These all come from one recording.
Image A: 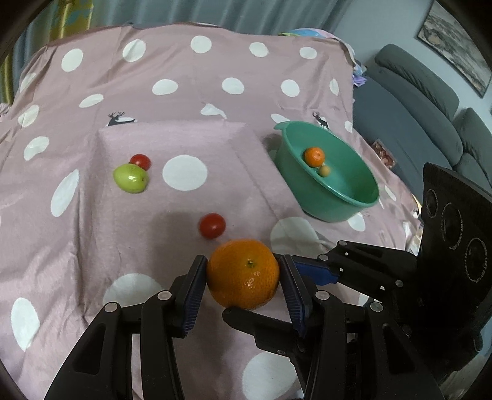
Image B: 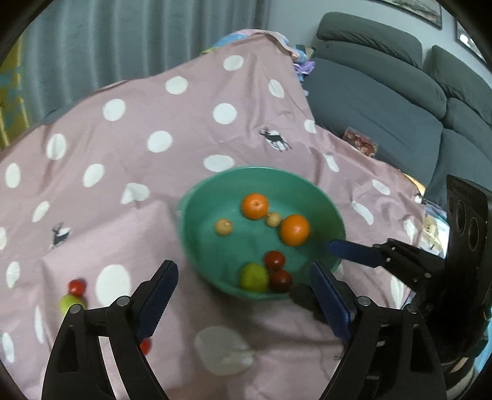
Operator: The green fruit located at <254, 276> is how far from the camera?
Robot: ~217 mm
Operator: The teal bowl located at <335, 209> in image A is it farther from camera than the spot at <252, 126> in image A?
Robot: Nope
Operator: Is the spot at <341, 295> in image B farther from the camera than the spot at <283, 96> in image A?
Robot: Nope
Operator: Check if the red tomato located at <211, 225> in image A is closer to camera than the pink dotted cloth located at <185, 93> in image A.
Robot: Yep
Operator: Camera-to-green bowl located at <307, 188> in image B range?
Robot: ~280 mm
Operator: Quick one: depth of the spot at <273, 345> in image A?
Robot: ~76 mm
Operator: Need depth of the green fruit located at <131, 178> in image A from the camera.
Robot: ~203 mm
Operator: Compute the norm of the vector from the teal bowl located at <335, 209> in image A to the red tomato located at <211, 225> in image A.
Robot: ~175 mm
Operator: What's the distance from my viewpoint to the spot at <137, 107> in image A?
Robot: ~327 mm
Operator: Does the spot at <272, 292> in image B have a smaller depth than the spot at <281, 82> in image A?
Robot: Yep
